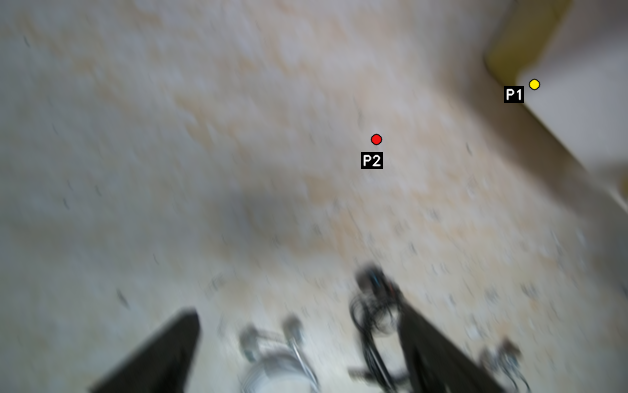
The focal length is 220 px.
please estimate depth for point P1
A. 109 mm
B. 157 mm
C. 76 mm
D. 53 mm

B. 157 mm

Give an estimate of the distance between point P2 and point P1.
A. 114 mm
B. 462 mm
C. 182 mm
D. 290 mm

A. 114 mm

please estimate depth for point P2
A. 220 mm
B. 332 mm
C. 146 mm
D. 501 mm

A. 220 mm

